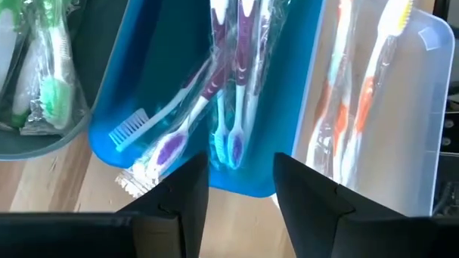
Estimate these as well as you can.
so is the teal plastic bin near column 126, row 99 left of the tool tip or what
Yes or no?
yes

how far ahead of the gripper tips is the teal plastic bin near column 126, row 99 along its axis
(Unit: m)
about 0.088 meters

